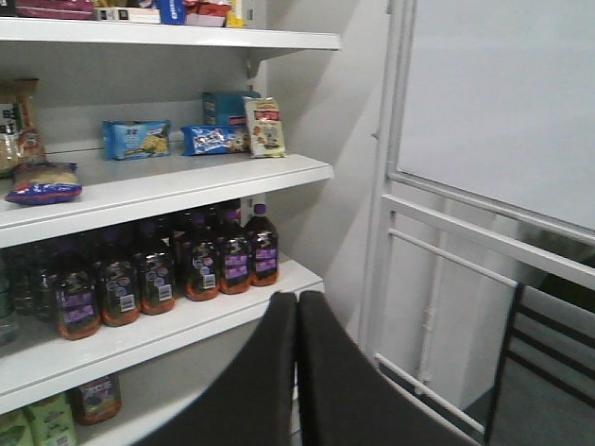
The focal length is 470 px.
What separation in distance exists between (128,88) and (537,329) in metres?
0.974

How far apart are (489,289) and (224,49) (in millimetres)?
899

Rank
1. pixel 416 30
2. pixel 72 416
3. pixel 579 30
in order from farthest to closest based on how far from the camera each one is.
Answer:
1. pixel 72 416
2. pixel 416 30
3. pixel 579 30

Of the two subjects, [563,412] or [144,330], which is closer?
[563,412]

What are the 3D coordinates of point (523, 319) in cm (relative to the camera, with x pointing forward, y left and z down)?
(64.3, -30.5, 13.1)

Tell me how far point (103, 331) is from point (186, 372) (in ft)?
1.101

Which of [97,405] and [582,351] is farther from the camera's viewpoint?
[97,405]

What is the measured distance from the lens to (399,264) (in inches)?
49.57

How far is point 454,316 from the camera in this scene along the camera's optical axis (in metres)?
1.154

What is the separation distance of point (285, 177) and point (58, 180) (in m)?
0.446

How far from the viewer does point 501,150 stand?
2.043ft

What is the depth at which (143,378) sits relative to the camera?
1214 mm

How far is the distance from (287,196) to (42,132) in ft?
2.523

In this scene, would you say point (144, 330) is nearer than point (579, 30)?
No

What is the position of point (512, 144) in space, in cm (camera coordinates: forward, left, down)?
(61.0, -27.8, -10.3)

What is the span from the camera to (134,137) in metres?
1.067

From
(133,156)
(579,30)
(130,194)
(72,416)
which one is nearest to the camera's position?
(579,30)

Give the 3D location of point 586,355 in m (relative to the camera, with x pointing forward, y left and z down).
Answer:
(0.584, -0.355, 0.163)

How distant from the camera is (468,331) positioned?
44.64 inches

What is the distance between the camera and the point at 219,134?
3.806 feet

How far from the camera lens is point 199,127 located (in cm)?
115.0

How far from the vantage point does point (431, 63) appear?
0.683 metres

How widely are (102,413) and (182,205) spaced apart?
531 mm
